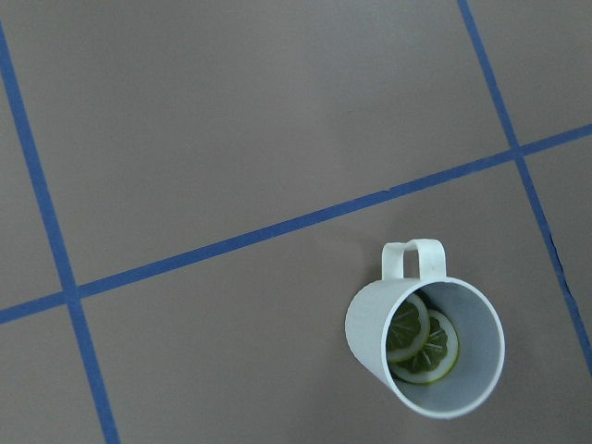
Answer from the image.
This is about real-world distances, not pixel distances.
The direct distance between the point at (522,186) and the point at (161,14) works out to 13.8 inches.
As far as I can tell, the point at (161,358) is 13.1 inches from the camera.
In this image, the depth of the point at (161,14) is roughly 14.1 inches.
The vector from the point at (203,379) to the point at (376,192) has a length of 8.2 inches.
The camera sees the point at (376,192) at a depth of 14.7 inches.
